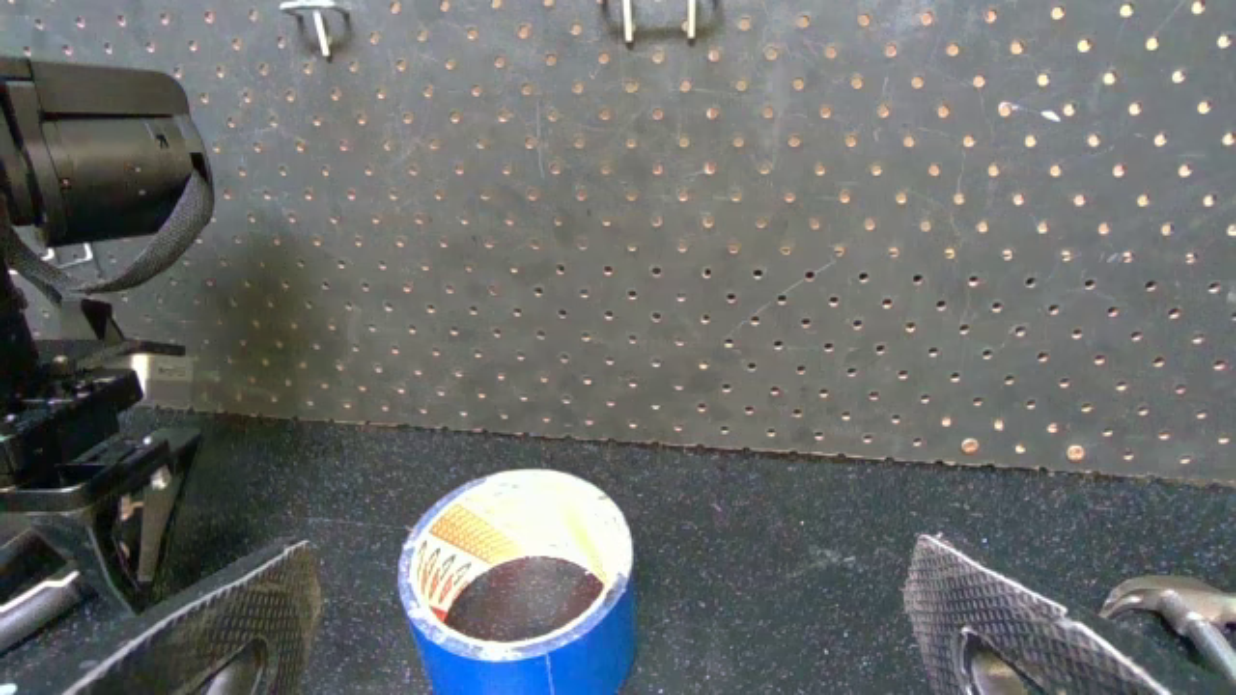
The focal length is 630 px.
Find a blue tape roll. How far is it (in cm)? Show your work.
Pixel: (568, 663)
Edges: (398, 583), (630, 583)
Size in pixels = 630 - 398 = 232 px
Physical size ≈ 8.3 cm
Distance from the camera = focal length × physical size / size in pixels = 630 × 8.3 / 232 = 22.5 cm
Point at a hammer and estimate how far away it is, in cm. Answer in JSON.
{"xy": [1194, 607], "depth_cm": 23.7}
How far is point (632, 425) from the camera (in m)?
0.36
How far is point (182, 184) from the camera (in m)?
0.27
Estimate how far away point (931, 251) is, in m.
0.30
